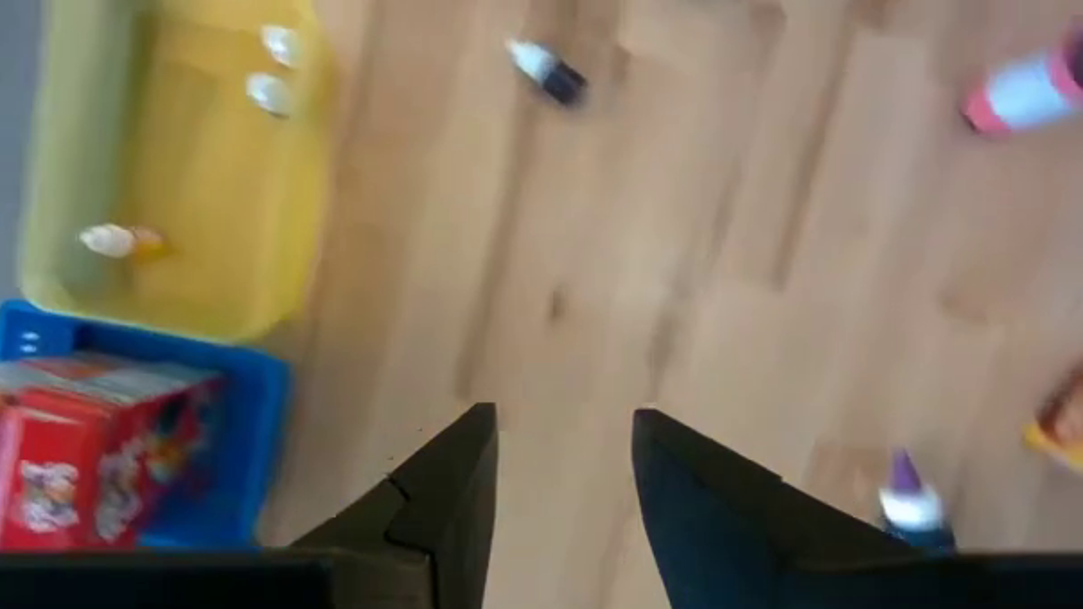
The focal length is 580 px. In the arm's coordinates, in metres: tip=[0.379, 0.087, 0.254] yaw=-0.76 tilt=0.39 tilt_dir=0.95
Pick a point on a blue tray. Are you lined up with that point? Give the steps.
Blue tray: pixel (42, 342)
Where the gripper would land: (554, 375)
Error right in the image ≈ -0.284 m
Error up in the image ≈ 0.020 m
Image right, in the arm's axes = (cos(yaw), sin(yaw)) = (cos(-0.76), sin(-0.76)) = (0.725, -0.689)
Image up, in the arm's axes = (-sin(yaw), cos(yaw)) = (0.689, 0.725)
Move = error right × image right + error up × image up = -0.284 × (0.725, -0.689) + 0.020 × (0.689, 0.725) = (-0.192, 0.210) m
Goal = tip + move = (0.379, 0.087) + (-0.192, 0.210) = (0.187, 0.297) m
Distance to move = √((-0.192)² + 0.210²) = 0.285 m
Lined up (within 0.02 m)? 0.285 ≥ 0.02, so no
